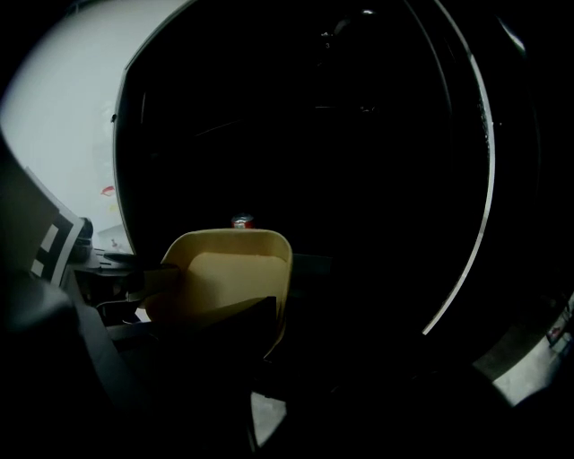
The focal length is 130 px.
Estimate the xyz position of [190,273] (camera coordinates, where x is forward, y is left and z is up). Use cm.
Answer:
(16.6, 13.5, -6.3)

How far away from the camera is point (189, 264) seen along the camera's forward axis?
0.565 ft

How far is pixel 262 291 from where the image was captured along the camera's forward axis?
5.73 inches

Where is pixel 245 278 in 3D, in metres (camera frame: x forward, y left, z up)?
(0.157, 0.049, -0.059)

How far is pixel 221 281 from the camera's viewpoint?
0.160 m

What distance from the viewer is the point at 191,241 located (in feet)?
0.543

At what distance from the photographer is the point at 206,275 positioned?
0.166m

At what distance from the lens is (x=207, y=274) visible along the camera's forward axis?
166 millimetres

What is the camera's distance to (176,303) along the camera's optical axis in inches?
5.60

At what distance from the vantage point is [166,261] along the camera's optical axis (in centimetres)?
13.8

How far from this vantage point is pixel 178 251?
0.509 ft

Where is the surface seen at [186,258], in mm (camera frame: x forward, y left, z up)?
(167, 142, -41)

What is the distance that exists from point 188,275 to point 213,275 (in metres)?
0.041
